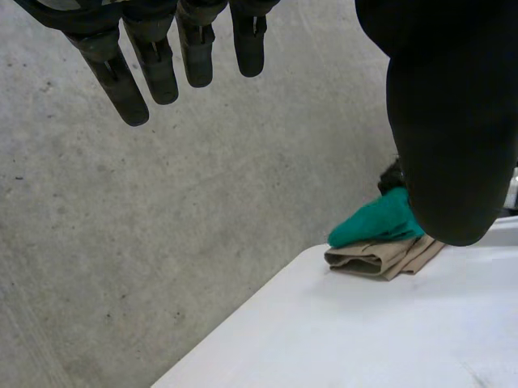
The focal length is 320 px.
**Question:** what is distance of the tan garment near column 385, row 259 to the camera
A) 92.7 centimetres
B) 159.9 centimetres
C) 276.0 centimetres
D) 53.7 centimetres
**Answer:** D)

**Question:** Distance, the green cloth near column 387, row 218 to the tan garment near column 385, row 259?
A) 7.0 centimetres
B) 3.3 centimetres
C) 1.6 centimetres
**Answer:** A)

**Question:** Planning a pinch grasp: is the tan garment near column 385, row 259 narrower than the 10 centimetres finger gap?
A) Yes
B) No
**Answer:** A)

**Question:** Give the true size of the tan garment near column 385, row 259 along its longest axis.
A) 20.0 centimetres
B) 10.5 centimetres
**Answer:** A)

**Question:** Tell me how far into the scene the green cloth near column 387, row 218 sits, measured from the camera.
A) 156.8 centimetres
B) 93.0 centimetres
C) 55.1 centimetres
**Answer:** C)

